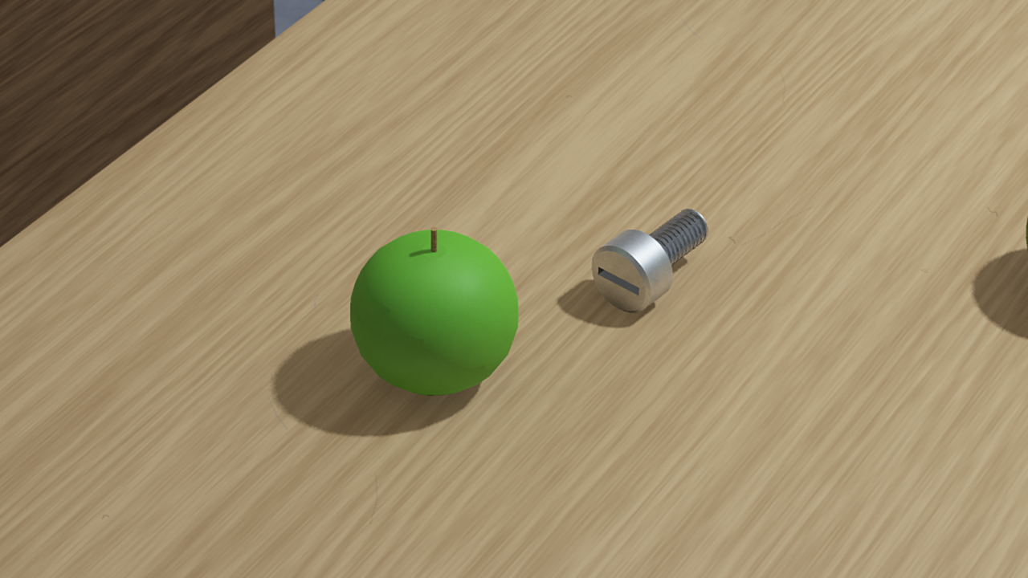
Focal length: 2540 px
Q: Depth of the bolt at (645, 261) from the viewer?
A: 39.7 inches
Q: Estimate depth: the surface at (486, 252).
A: 38.0 inches
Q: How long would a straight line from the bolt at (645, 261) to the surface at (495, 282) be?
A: 3.1 inches
